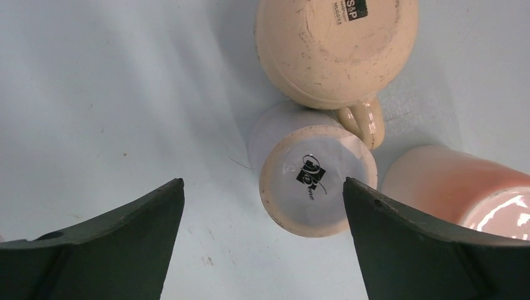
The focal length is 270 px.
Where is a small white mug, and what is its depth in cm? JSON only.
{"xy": [306, 153], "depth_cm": 14.7}
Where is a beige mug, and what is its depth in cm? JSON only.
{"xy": [334, 44], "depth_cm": 14.0}
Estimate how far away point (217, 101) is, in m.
0.230
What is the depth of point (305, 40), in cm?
14.0
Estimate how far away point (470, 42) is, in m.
0.227
